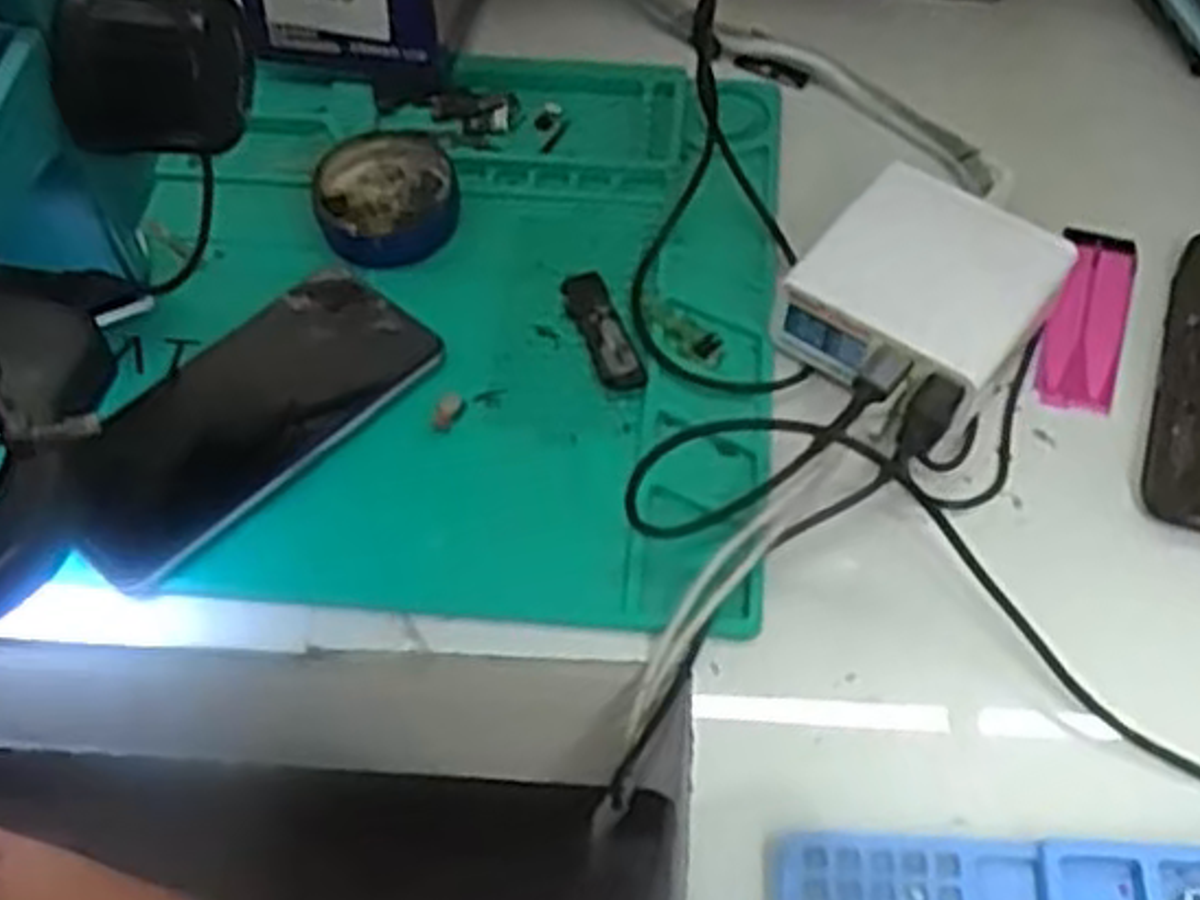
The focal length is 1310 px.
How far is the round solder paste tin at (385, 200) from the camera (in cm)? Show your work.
Opposite edges: (311, 200), (460, 200)
Physical span: about 6.6 cm
Apparent span = 460 - 311 = 149 px
Distance from the camera = focal length * physical span / apparent span = 1310 * 6.6 / 149 = 58.0 cm
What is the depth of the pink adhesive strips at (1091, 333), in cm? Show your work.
Opposite edges: (1101, 235), (1069, 408)
Physical span: about 7.4 cm
Apparent span = sqrt((1101 - 1069)^2 + (408 - 235)^2) = 176 px
Distance from the camera = focal length * physical span / apparent span = 1310 * 7.4 / 176 = 55.1 cm
